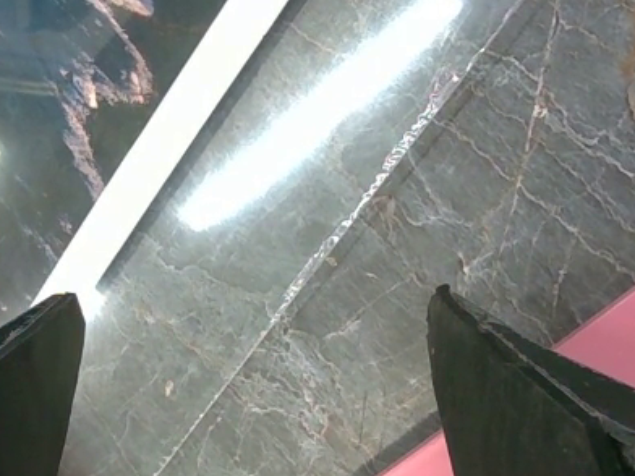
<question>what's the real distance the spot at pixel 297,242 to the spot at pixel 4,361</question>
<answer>0.116 m</answer>
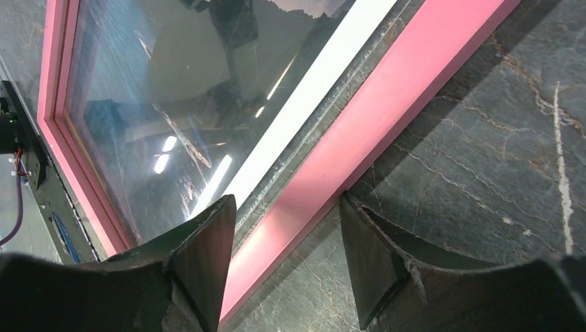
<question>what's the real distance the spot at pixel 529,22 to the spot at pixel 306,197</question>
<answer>0.110 m</answer>
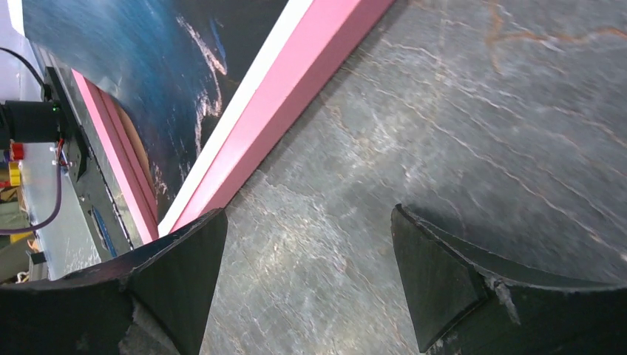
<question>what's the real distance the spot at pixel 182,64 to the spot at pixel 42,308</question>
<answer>0.230 m</answer>
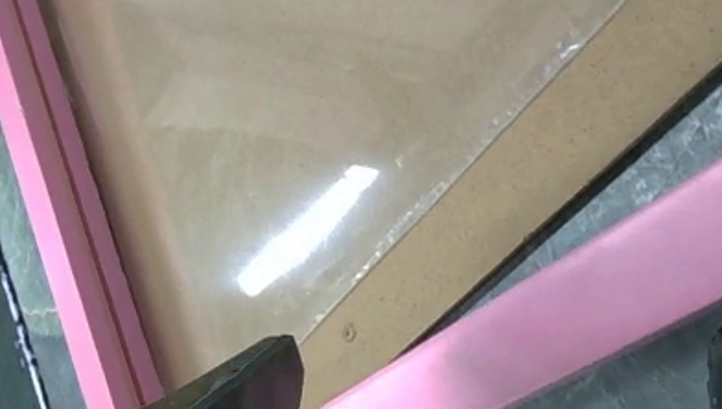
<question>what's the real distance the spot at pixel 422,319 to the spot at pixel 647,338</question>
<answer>0.067 m</answer>
